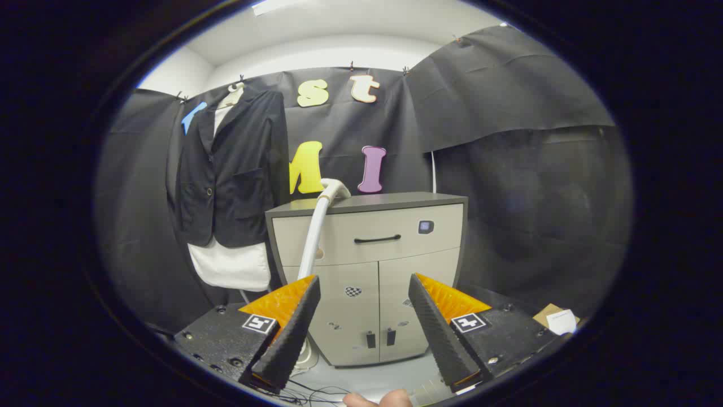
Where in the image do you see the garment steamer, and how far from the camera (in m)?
(334, 189), 0.476 m

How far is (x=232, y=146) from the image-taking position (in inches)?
17.03

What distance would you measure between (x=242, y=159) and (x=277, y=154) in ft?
0.395

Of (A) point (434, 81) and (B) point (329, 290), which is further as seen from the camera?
(A) point (434, 81)

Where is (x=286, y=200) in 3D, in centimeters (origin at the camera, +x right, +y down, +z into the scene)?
(-27.4, -2.1, 58.3)

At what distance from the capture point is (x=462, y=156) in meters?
0.760

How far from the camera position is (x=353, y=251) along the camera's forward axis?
430 millimetres

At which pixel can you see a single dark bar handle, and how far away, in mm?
(377, 238), 423 mm

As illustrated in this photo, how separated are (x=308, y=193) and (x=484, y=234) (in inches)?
35.99

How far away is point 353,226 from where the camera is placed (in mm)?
420

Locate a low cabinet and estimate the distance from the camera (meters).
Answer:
[367, 271], 0.445 meters

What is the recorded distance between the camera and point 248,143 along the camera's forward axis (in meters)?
0.451

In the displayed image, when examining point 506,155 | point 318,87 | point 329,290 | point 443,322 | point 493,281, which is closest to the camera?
point 443,322

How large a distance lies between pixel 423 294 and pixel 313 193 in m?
0.908

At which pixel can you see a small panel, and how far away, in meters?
[425,226], 0.444 meters

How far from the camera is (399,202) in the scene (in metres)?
0.421

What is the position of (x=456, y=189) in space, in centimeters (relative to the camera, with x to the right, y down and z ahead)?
(46.1, -9.8, 85.1)

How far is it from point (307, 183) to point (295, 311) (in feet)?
3.001

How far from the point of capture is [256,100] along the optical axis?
0.454m

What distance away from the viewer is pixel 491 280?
2.138 ft

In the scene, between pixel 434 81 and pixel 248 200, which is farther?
pixel 434 81
